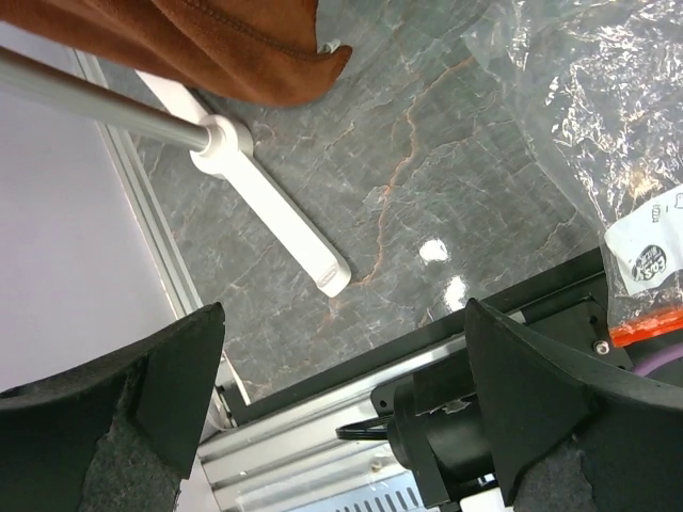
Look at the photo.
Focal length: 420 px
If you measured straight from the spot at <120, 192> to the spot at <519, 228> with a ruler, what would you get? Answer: Approx. 46.3 centimetres.
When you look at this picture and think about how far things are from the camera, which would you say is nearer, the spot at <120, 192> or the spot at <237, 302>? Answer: The spot at <237, 302>.
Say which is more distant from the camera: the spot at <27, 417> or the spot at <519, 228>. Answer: The spot at <519, 228>.
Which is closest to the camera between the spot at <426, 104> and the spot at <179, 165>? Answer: The spot at <426, 104>.
